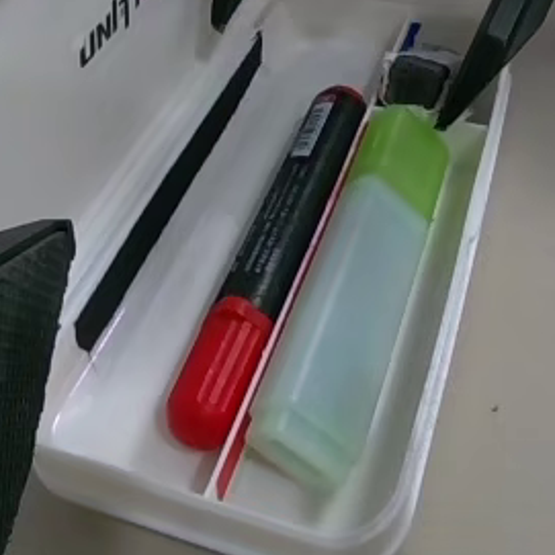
### Which one is more distant from the lens: the pencil case or the red marker? Return JSON.
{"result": "red marker"}

### Does a 0.015 m opening suffice to grasp the highlighter across its width? Return JSON.
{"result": false}

### What would you say the width of the red marker is (m)? Return JSON.
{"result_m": 0.015}

